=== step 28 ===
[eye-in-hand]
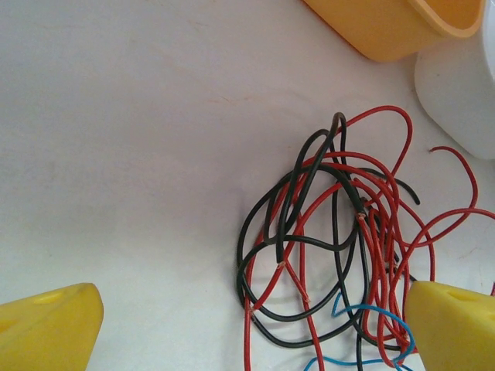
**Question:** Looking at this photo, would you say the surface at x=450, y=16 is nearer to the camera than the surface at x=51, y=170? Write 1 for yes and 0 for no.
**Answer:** 0

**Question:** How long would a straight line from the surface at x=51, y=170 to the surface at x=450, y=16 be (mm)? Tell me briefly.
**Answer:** Roughly 297 millimetres in a straight line.

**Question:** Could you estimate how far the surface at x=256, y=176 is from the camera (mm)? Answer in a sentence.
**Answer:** I'd estimate 188 millimetres.

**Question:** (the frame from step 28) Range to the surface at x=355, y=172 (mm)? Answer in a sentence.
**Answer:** Its depth is about 207 millimetres.

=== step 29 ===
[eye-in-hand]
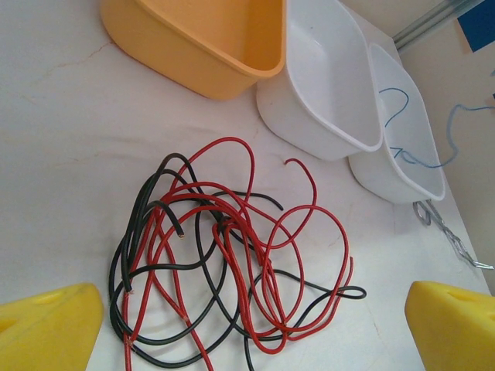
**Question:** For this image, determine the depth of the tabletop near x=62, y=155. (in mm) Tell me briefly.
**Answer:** 199 millimetres or so.

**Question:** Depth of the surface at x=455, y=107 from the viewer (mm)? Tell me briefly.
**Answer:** About 717 millimetres.

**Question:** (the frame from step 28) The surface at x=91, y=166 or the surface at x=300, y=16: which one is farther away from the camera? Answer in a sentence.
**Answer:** The surface at x=300, y=16 lies farther out.

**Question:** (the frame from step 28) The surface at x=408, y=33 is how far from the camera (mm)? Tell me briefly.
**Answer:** 206 millimetres.

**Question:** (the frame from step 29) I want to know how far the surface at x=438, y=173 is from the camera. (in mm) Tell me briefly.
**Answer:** Approximately 457 millimetres.

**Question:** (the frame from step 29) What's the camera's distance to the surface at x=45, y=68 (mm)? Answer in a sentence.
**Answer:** The camera is 210 millimetres from the surface at x=45, y=68.

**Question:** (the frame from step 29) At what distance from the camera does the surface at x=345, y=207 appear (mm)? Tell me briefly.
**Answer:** About 384 millimetres.

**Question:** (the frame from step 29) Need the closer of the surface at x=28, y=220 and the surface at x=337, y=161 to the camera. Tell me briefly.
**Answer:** Closer: the surface at x=28, y=220

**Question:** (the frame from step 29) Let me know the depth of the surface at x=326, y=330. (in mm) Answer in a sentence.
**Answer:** It's roughly 294 millimetres from the lens.

